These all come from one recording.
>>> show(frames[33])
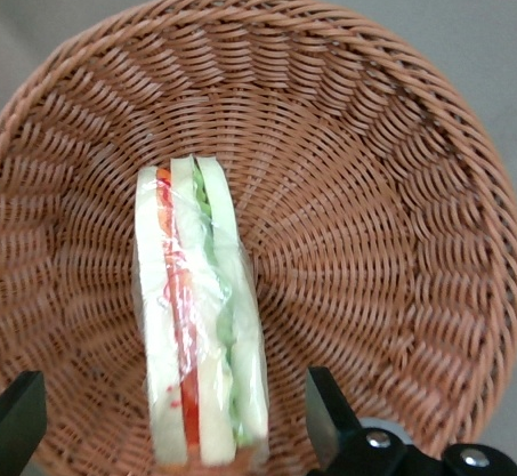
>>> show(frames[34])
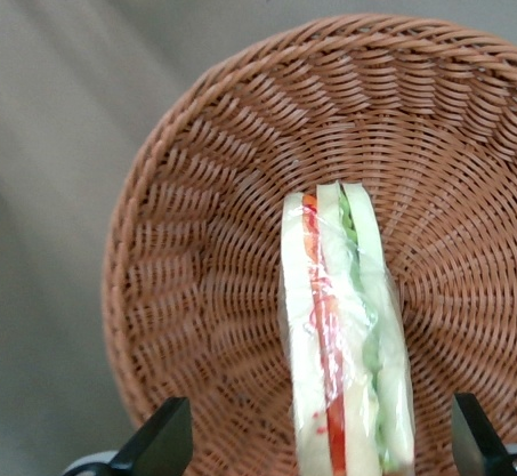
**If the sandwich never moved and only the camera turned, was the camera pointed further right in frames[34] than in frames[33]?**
no

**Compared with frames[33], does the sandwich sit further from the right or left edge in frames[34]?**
left

